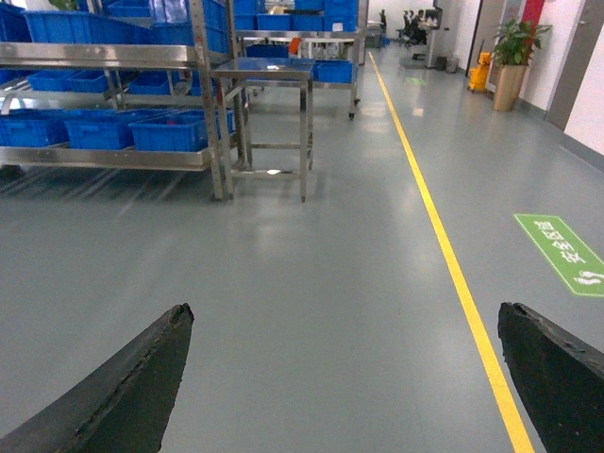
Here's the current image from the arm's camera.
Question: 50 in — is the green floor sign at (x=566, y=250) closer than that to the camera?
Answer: nope

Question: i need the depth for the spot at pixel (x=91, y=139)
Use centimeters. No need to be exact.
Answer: 219 cm, roughly.

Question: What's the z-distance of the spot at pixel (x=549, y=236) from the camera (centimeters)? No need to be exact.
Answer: Around 209 cm.

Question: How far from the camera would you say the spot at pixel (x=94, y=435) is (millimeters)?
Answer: It's about 63 mm away.

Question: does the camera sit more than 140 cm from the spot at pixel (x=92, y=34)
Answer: yep

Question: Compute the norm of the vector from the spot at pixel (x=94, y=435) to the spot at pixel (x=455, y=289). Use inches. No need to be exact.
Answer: ~70 in

